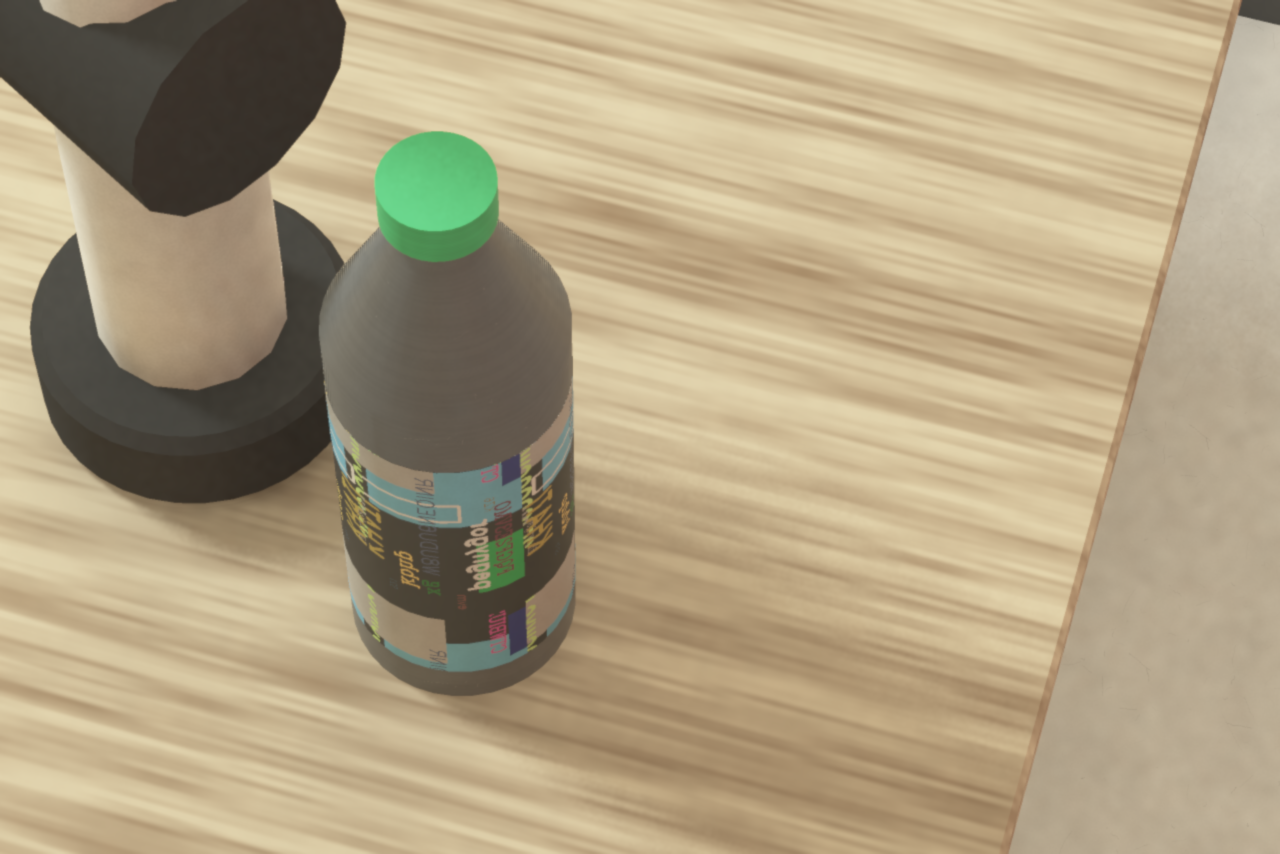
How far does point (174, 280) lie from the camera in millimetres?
998

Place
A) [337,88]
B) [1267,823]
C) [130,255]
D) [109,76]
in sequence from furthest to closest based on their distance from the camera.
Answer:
1. [1267,823]
2. [337,88]
3. [130,255]
4. [109,76]

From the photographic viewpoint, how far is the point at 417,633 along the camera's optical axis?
3.296ft

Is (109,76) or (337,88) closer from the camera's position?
(109,76)

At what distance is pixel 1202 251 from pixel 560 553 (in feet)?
3.768

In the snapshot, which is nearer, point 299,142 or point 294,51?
point 294,51

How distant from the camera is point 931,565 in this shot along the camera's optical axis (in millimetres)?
1057

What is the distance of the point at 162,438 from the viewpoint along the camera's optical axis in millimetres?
1037

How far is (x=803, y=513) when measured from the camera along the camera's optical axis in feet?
3.496

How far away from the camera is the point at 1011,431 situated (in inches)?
42.58

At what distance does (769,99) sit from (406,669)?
0.777ft

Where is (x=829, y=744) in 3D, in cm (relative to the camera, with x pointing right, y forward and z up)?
(5.4, 102.5, -9.0)

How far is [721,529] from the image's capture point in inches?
41.83

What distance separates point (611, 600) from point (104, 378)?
0.161 meters

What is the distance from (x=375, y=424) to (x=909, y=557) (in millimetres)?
207

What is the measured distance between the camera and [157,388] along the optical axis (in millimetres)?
1045

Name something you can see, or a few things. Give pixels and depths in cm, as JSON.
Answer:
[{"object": "bottle", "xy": [452, 428], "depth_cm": 91.0}]

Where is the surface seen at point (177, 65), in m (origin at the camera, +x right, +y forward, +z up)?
(-0.115, 0.895, 0.090)
